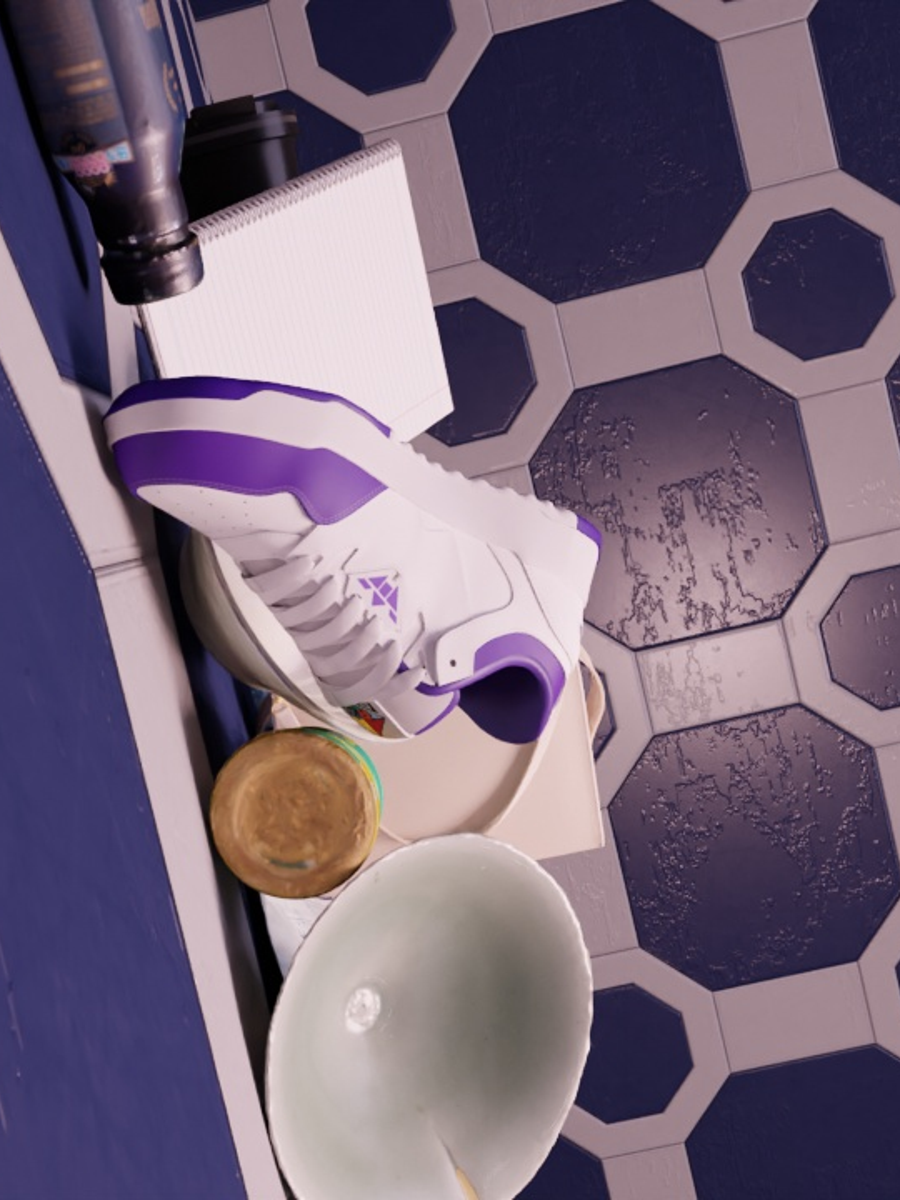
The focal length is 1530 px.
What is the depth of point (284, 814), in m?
0.664
